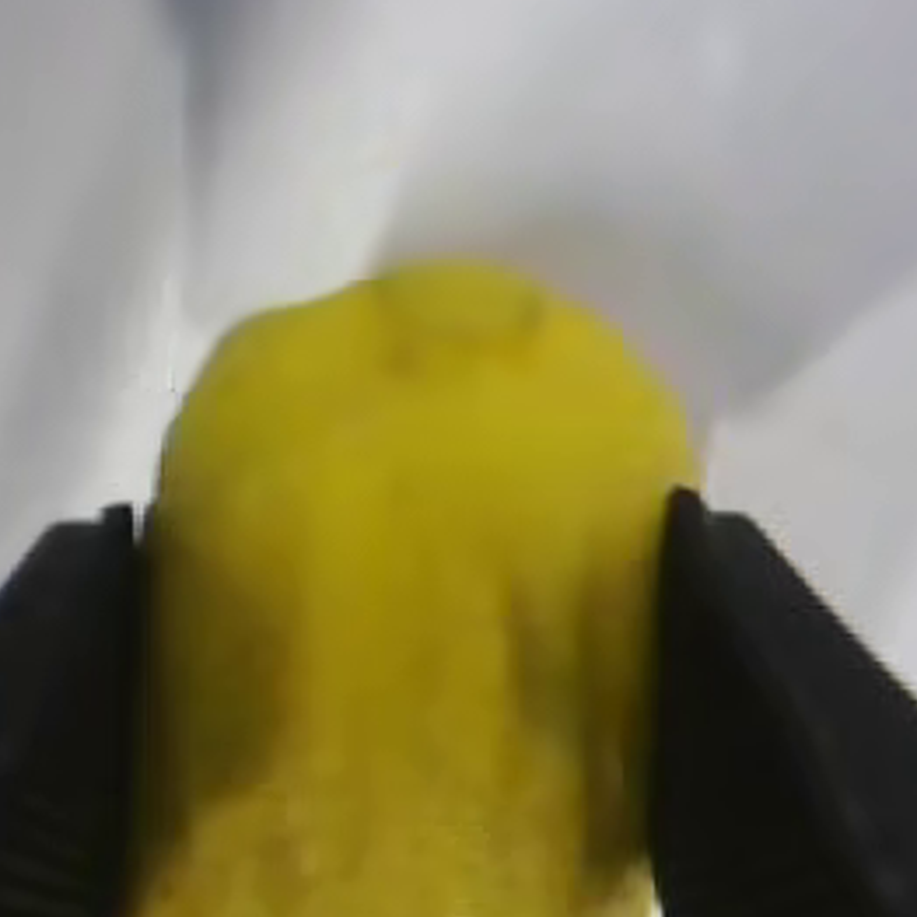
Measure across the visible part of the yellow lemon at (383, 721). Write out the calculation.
Actual span ≈ 3.2 cm
Edges: (148, 696), (646, 750)
Apparent span = √((646 − 148)² + (750 − 696)²) = 501 px
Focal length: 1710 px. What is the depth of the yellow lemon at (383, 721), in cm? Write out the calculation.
Depth = focal length × actual span / apparent span = 1710 × 3.2 / 501 = 10.9 cm
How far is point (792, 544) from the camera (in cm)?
14.6
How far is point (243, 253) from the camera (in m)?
0.149
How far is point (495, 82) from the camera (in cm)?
14.1
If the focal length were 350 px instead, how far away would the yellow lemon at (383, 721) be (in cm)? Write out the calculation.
Depth = focal length × actual span / apparent span = 350 × 3.2 / 501 = 2.2 cm
